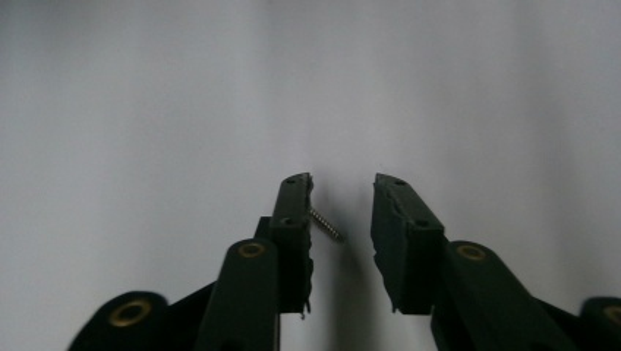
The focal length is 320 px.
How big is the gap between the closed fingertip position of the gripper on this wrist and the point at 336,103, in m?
0.04

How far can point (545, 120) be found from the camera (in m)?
0.12

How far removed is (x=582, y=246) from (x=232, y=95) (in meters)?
0.14

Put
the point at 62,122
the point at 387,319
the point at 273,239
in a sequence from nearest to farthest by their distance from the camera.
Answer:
the point at 273,239 → the point at 387,319 → the point at 62,122

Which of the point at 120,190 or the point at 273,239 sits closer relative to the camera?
the point at 273,239

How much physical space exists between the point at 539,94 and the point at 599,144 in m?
0.03

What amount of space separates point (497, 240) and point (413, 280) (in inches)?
2.50

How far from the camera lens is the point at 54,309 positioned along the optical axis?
4.60 inches

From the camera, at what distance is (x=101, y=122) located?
132 millimetres

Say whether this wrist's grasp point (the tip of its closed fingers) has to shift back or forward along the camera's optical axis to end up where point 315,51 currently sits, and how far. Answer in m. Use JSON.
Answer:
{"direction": "forward", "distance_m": 0.022}

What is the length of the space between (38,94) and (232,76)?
84 mm

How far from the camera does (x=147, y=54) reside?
0.14m

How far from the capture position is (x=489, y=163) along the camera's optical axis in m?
0.12

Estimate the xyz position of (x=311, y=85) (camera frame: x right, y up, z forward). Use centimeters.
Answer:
(0.1, 3.7, 13.1)

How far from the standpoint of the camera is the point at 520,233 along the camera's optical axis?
112mm

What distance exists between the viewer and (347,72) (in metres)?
0.13

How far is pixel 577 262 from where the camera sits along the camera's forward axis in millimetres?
109

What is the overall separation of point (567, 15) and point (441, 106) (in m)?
0.07

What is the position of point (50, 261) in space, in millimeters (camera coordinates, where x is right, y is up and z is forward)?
(-99, -33, 121)

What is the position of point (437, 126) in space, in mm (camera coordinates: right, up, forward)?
(49, 19, 123)

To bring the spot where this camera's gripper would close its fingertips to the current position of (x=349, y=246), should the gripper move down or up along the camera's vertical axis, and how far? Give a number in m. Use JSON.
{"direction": "down", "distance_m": 0.019}

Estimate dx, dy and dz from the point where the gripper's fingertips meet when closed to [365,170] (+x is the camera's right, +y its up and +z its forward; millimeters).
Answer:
(12, 8, 9)

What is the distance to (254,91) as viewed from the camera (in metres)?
0.13

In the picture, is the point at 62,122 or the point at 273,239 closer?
the point at 273,239

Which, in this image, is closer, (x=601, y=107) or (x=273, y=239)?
(x=273, y=239)

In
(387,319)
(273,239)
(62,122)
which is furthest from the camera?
(62,122)

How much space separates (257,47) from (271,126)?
0.04 metres
